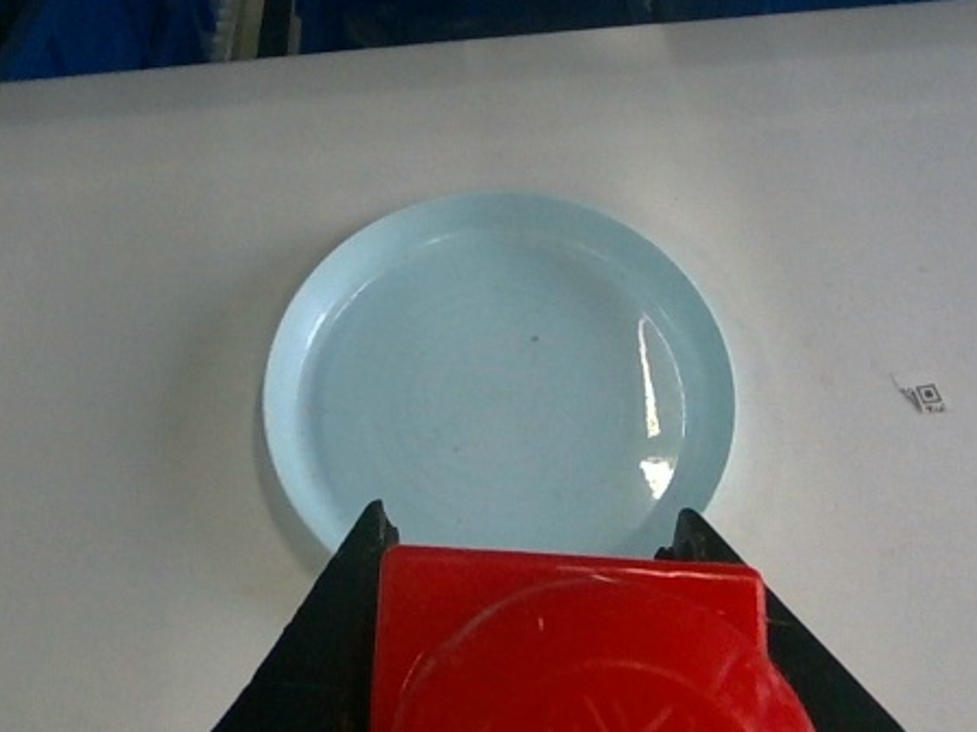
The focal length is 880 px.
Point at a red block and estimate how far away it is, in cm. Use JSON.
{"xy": [587, 698], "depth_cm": 6.3}
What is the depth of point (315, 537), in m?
0.329
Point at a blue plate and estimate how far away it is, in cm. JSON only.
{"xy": [500, 362], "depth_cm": 36.4}
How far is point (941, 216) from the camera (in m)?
0.403
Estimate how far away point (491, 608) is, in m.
0.071
